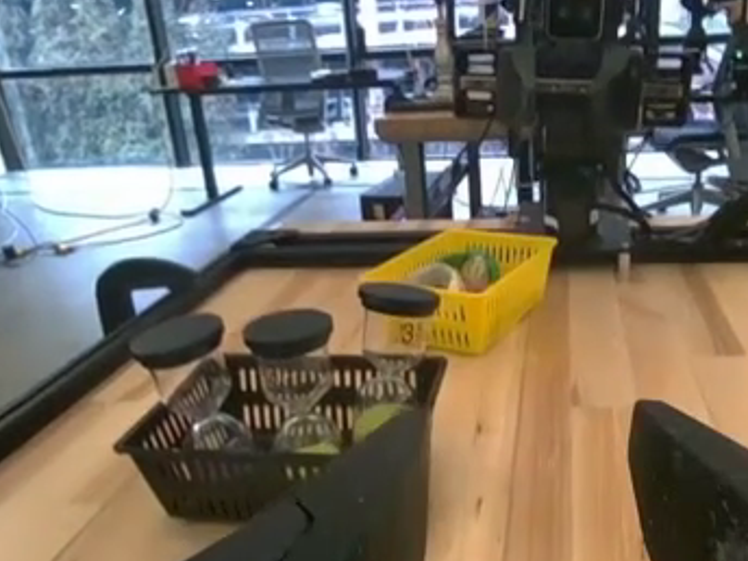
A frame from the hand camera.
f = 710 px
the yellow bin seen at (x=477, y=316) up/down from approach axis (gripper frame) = Down: 5.1 inches
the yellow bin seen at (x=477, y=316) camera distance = 20.6 inches
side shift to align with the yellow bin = Left: 0.4 inches
